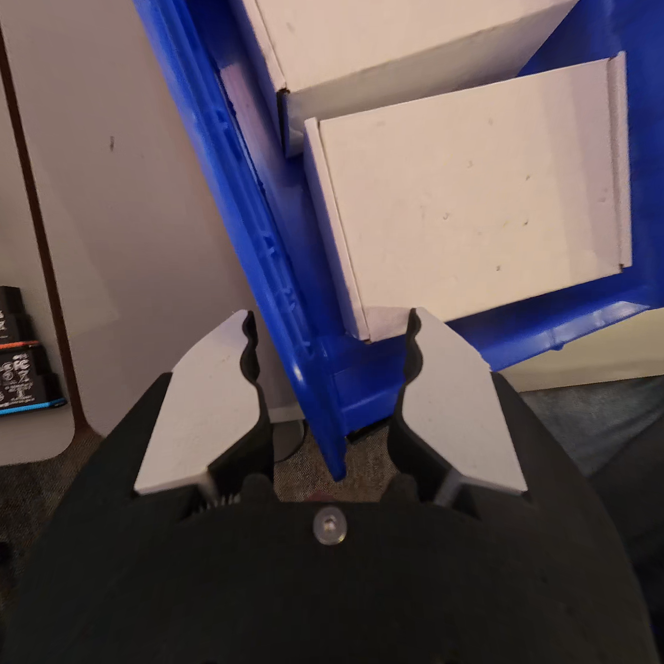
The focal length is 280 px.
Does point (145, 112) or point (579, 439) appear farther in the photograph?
point (579, 439)

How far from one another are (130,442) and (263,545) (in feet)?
0.14

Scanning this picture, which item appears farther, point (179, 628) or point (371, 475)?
point (371, 475)

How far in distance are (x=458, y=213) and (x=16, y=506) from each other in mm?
1473

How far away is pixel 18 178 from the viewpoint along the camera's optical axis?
0.17 meters

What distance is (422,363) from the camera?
3.59 inches

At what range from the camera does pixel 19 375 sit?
0.574 ft

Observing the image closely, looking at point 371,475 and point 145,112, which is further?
point 371,475

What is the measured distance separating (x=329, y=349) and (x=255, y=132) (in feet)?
0.46

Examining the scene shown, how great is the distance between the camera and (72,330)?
175 millimetres

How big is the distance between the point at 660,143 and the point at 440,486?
0.20 m

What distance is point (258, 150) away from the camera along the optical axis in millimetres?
169

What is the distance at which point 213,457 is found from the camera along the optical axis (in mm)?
64

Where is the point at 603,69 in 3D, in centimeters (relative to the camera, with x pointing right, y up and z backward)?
(13.2, 12.8, -13.5)

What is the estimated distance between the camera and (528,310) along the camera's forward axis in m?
0.19

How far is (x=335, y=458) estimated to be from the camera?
117 mm

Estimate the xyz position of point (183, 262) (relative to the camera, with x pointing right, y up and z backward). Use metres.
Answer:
(-0.095, 0.044, -0.178)

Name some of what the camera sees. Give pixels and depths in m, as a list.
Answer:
- pale table (126, 180): 0.168 m
- blue plastic bin (251, 215): 0.105 m
